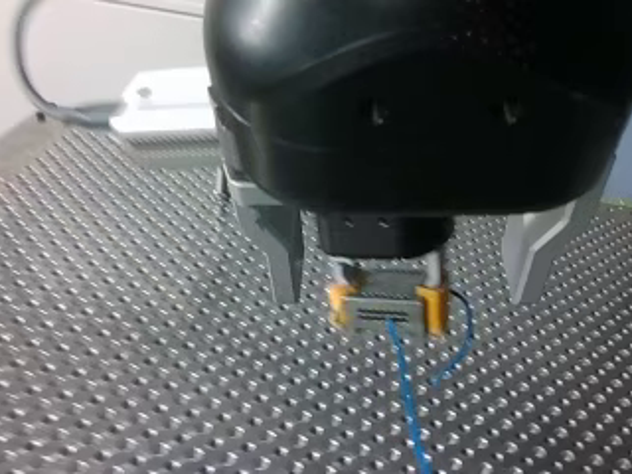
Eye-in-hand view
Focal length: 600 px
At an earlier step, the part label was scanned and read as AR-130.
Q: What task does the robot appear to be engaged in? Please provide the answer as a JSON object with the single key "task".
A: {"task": "handling a small grey and orange part with blue wires"}
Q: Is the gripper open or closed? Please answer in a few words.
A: The gripper is open.
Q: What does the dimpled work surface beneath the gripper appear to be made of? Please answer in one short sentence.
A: The surface appears to be made of metal.
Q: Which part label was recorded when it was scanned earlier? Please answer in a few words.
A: AR-130
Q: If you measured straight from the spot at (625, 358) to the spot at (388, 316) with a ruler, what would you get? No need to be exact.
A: Around 11 in, point to point.
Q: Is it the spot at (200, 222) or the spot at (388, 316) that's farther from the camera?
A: The farther one is the spot at (200, 222).
